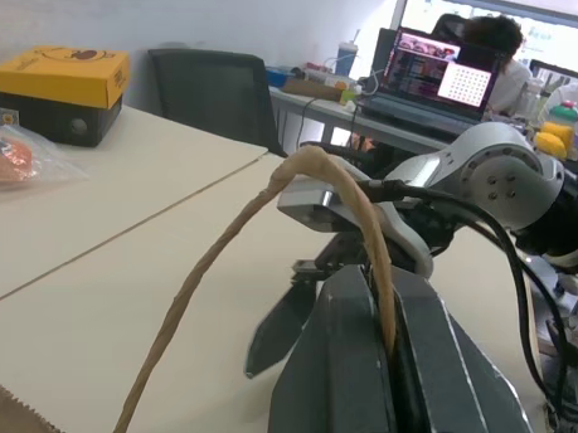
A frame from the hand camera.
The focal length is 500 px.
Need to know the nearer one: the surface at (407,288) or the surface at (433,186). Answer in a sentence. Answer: Of the surface at (407,288) and the surface at (433,186), the shallower in depth is the surface at (407,288).
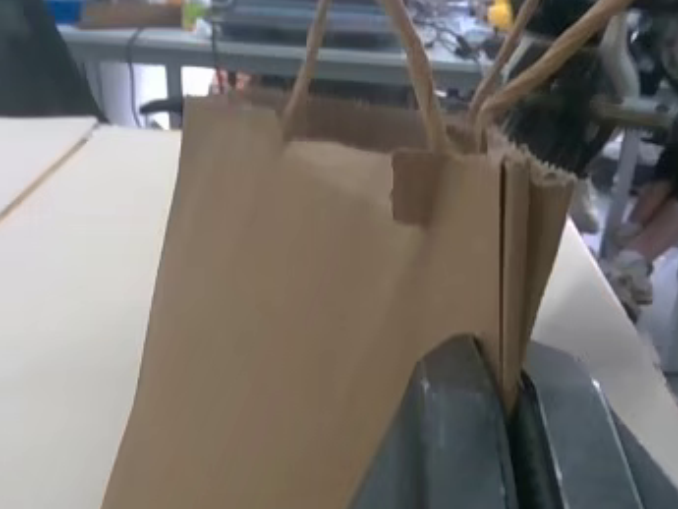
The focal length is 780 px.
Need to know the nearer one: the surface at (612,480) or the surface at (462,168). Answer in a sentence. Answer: Of the surface at (612,480) and the surface at (462,168), the shallower in depth is the surface at (612,480).
